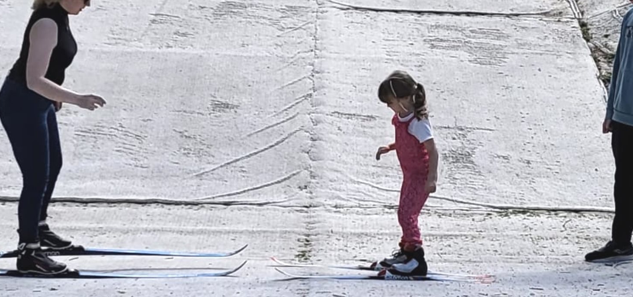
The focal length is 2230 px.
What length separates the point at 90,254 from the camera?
11921 mm

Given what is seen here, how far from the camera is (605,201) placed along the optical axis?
14.3 meters

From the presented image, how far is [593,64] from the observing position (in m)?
18.6

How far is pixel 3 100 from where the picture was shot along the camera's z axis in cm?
1043

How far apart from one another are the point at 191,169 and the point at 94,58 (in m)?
3.48

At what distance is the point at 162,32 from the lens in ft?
63.6

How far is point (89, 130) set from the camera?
1601 cm

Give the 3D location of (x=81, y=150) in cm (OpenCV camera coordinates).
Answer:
(-162, 1, 1542)

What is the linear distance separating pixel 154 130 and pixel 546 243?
4071 mm

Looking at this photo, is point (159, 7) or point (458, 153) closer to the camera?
point (458, 153)

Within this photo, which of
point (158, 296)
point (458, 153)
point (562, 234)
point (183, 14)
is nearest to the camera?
point (158, 296)

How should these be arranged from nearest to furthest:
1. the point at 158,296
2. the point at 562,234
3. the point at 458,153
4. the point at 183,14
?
the point at 158,296 → the point at 562,234 → the point at 458,153 → the point at 183,14

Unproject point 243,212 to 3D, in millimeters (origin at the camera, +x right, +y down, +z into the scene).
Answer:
(-454, 401, 13937)

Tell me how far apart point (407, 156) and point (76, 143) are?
17.9 feet

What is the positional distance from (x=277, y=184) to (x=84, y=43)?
4.58 metres

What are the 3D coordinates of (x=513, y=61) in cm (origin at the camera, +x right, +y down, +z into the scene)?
(164, -73, 1858)

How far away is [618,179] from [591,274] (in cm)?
54

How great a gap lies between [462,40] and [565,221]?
5868 millimetres

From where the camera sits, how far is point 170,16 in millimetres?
20050

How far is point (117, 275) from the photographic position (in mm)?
11068

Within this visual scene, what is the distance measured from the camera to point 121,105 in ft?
55.0

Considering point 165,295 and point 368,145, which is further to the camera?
point 368,145

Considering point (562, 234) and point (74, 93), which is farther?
point (562, 234)
